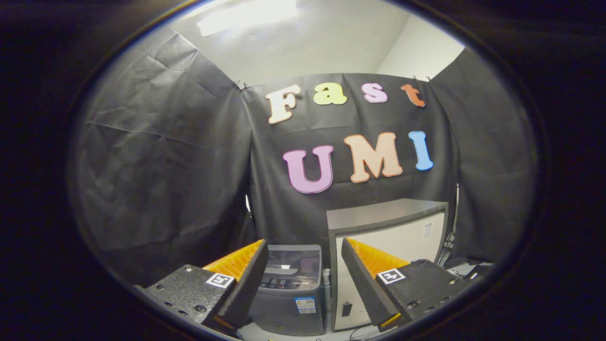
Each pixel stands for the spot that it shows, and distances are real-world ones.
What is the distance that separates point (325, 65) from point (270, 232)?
2246 millimetres

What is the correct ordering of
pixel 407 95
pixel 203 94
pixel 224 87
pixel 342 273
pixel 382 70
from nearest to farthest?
pixel 342 273 → pixel 203 94 → pixel 224 87 → pixel 407 95 → pixel 382 70

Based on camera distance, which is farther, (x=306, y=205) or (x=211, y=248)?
(x=306, y=205)

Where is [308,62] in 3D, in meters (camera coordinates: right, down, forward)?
(0.022, -1.732, 1.507)

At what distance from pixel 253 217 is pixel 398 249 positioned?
80.4cm

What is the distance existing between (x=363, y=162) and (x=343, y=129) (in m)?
0.257

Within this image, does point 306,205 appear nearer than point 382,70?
Yes

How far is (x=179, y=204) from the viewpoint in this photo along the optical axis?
1.291ft

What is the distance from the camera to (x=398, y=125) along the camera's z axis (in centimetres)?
82.4

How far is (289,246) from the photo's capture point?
691 mm

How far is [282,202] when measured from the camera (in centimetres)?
94.5

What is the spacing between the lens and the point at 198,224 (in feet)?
1.494

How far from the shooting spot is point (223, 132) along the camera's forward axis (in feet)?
2.350

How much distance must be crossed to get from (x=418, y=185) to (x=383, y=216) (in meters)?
0.626

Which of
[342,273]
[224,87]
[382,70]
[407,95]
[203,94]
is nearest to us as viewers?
[342,273]

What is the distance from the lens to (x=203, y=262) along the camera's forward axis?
1.347ft

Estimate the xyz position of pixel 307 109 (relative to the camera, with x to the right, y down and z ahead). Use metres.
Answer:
(-0.002, -0.507, 0.932)

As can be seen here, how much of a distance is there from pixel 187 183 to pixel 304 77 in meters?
1.135

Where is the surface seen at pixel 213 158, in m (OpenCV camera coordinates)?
(-0.436, -0.099, 0.626)

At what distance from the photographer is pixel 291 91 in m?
0.953

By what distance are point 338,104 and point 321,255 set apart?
3.269ft

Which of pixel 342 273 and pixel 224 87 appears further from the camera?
pixel 224 87

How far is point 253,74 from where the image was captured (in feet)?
4.627
